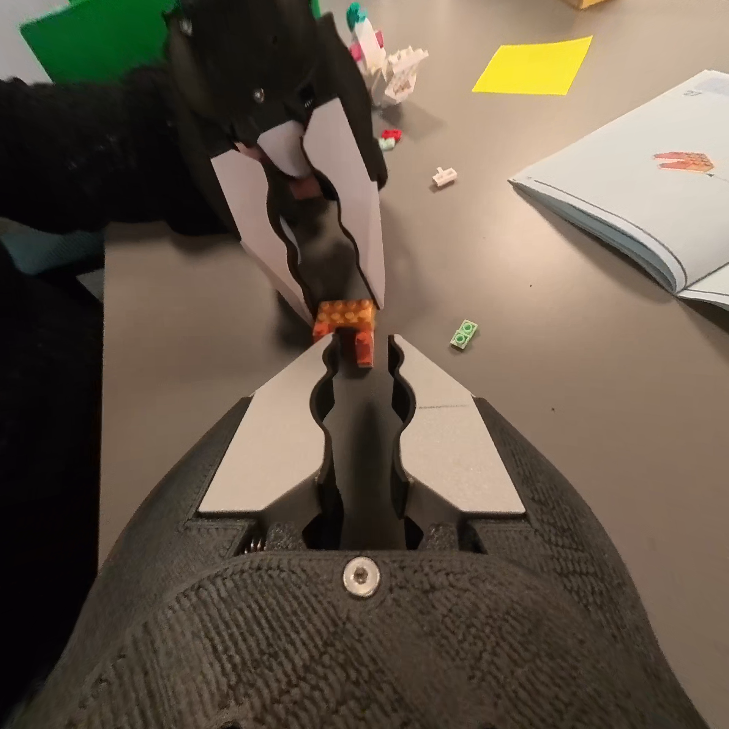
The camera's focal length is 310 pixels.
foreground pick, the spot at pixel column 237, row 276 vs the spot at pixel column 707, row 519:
the spot at pixel column 707, row 519
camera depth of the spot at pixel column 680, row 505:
4.8 inches
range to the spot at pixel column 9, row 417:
7.4 inches
